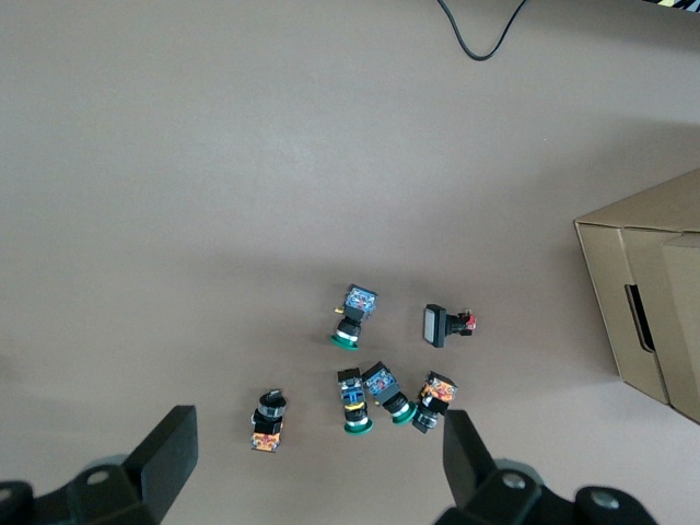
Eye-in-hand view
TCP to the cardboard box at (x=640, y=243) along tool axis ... 28.6 cm.
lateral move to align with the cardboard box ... Right: 31.9 cm.
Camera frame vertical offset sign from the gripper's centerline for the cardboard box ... Up.
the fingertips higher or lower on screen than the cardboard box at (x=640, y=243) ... Lower.
